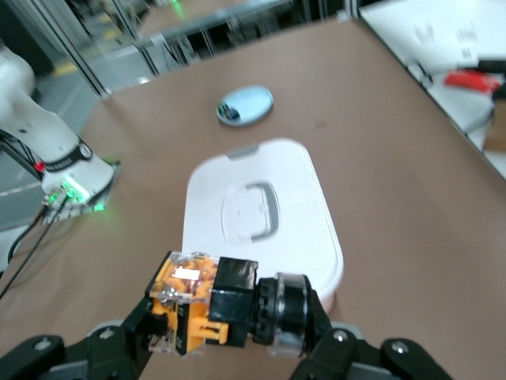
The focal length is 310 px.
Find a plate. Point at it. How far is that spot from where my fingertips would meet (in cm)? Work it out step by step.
Where the fingertips would meet: at (234, 302), depth ≈ 16.4 cm
Plate: at (251, 100), depth ≈ 100.2 cm
Ahead = object depth − fingertip depth = 100.2 − 16.4 = 83.8 cm
Right of the fingertips ≈ 0.0 cm
Down from the fingertips ≈ -35.5 cm
Total distance = √(ahead² + right² + down²) = √(83.8² + 0.0² + (-35.5)²) = 91.0 cm
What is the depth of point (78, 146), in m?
0.848
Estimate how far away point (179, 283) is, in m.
0.123
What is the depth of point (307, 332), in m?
0.122
